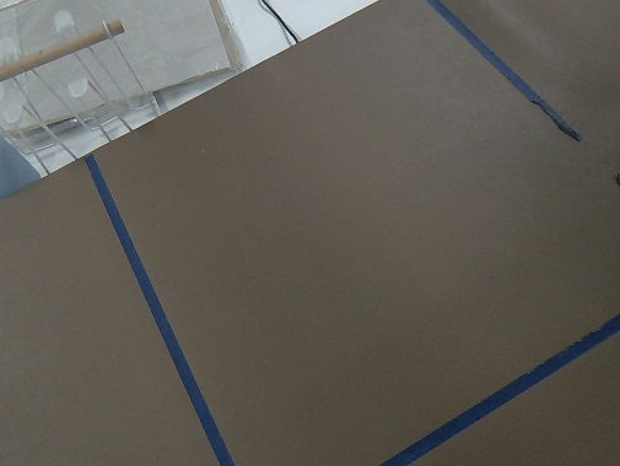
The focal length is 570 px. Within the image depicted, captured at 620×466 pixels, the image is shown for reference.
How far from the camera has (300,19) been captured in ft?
2.53

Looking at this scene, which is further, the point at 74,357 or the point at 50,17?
the point at 50,17

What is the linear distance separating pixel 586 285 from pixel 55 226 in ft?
1.58

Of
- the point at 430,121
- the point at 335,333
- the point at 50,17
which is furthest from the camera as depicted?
the point at 50,17

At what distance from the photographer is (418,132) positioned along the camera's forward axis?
0.55 metres

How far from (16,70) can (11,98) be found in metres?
0.19

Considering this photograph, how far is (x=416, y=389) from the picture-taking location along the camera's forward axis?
449 mm

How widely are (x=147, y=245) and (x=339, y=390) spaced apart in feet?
0.73

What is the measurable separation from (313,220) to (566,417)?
0.25m

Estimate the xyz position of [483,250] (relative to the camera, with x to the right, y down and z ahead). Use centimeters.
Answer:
(14.7, 1.5, 49.3)

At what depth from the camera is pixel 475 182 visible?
52.0 centimetres

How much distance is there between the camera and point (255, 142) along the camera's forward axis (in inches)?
22.31

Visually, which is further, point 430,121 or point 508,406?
point 430,121

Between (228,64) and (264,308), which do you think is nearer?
(264,308)

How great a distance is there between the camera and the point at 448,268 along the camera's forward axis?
48.9cm

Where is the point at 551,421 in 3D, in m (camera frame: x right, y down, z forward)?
(0.178, 0.138, 0.429)

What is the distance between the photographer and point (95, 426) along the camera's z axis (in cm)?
46.3

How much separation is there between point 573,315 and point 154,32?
63.3 cm

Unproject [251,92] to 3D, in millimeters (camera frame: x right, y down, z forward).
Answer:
(-62, -147, 594)

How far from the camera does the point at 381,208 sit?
520mm

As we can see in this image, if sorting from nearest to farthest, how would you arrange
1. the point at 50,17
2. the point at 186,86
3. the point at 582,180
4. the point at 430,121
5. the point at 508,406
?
1. the point at 508,406
2. the point at 582,180
3. the point at 430,121
4. the point at 186,86
5. the point at 50,17

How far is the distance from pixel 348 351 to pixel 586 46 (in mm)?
385

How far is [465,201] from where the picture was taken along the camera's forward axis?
20.22 inches
